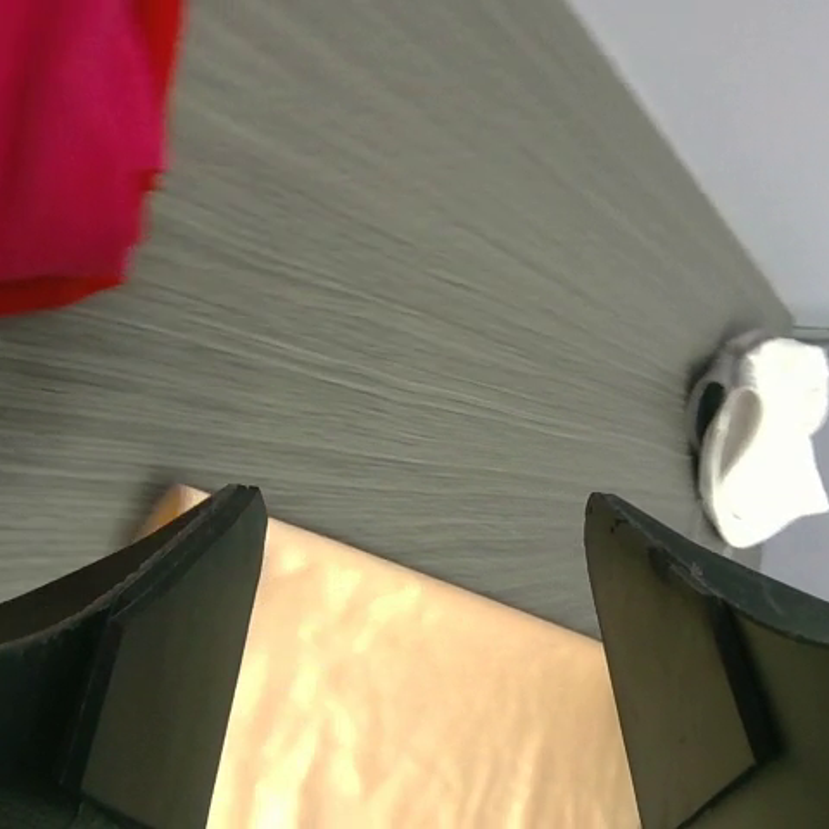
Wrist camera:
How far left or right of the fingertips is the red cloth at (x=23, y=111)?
From here, 7.6 cm left.

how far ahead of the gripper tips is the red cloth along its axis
Approximately 4.7 cm.

